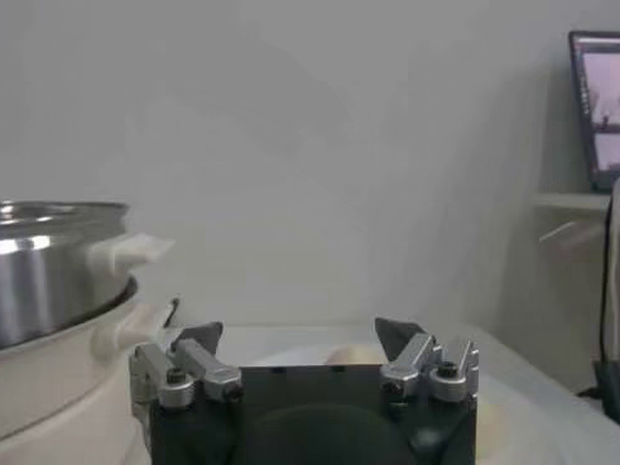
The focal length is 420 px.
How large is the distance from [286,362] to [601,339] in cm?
38.3

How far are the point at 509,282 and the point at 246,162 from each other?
19.19 inches

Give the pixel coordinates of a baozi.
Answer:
[354, 358]

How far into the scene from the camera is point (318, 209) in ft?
2.206

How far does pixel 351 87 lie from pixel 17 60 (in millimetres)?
488

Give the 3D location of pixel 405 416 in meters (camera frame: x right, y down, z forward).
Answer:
(0.033, 0.062, 0.141)

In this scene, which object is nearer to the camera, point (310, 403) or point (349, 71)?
point (310, 403)

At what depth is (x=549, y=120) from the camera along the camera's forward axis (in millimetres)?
704

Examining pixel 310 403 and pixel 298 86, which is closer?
pixel 310 403

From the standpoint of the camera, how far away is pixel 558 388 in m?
0.502

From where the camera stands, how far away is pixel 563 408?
0.457 meters

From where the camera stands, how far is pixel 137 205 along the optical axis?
0.633 meters

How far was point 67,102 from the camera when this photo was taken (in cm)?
59.2

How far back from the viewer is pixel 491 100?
0.688 metres

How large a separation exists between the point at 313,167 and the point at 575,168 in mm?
442

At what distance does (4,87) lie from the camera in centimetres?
57.1

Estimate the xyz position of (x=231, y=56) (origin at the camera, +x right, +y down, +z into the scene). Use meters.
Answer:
(-0.118, -0.264, 0.622)

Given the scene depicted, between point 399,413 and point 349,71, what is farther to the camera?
point 349,71
